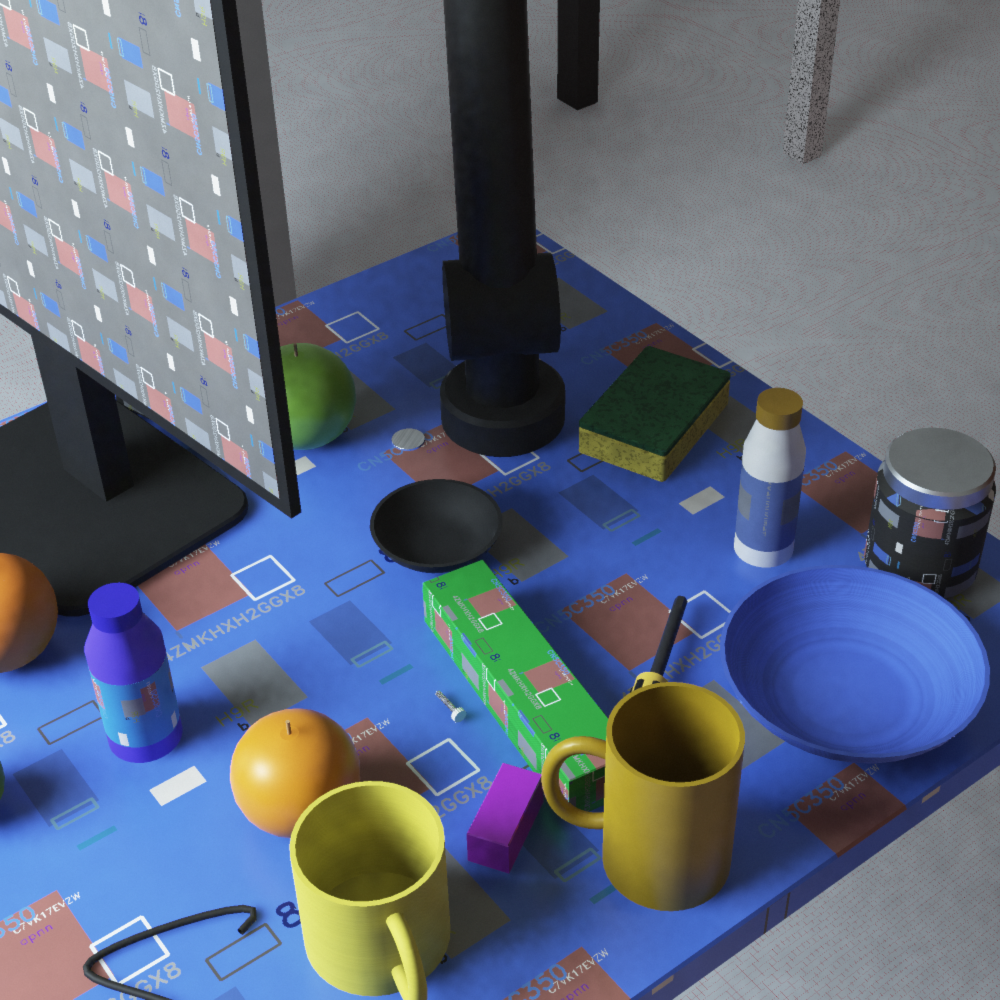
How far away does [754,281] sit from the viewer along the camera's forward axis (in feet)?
9.887

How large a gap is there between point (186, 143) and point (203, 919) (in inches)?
17.21

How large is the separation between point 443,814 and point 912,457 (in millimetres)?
392

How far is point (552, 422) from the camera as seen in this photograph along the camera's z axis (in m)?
1.275

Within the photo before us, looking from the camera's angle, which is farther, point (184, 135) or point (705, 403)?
point (705, 403)

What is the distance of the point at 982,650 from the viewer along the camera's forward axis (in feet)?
3.481

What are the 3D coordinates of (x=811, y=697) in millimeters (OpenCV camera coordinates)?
(201, 128, 1080)

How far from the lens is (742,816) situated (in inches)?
39.90

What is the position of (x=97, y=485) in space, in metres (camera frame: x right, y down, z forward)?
(-0.296, -0.011, 1.229)

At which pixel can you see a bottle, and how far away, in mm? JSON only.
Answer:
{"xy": [771, 480], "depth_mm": 1127}

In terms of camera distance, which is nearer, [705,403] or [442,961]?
[442,961]

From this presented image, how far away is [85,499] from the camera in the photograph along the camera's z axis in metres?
1.235

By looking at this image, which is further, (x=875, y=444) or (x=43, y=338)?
(x=875, y=444)

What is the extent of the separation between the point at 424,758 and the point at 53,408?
15.60 inches

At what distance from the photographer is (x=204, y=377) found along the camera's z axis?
99.5 centimetres

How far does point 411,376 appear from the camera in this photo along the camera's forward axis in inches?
53.50

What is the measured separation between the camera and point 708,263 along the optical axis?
3.061 m

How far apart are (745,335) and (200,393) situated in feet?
6.513
